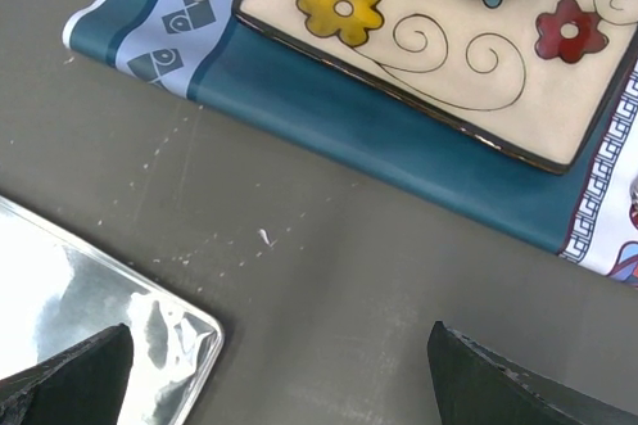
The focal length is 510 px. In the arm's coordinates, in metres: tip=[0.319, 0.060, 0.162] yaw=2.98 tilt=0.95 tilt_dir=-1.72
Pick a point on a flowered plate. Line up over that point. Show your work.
Flowered plate: pixel (519, 68)
Where the gripper would land: (288, 321)
Gap right in the image ≈ 0.131 m
Gap up in the image ≈ 0.143 m
Image right, in the arm's axes = (cos(yaw), sin(yaw)) = (cos(2.98), sin(2.98)) = (-0.987, 0.161)
Image up, in the arm's axes = (-sin(yaw), cos(yaw)) = (-0.161, -0.987)
Move = gap right × image right + gap up × image up = 0.131 × (-0.987, 0.161) + 0.143 × (-0.161, -0.987) = (-0.152, -0.120) m
New position = tip + move = (0.319, 0.060) + (-0.152, -0.120) = (0.167, -0.060) m
Length of the move = √((-0.152)² + (-0.120)²) = 0.194 m
Lined up to begin with (within 0.02 m)? 0.194 ≥ 0.02, so no
